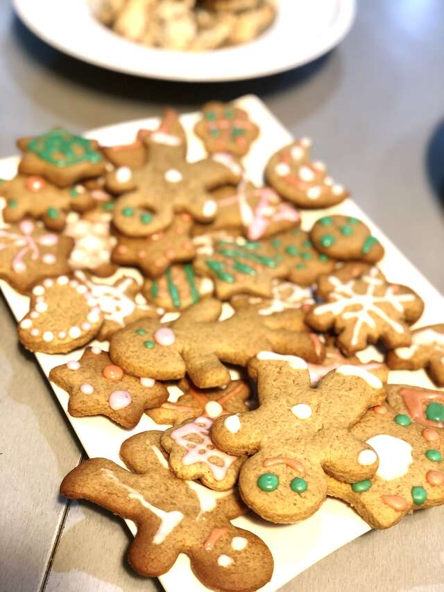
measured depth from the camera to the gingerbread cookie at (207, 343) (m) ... 0.51
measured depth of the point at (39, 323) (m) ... 0.52
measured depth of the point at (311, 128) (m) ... 0.71
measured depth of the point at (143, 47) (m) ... 0.67
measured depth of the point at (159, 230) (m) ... 0.56
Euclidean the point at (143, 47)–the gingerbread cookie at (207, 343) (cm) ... 24
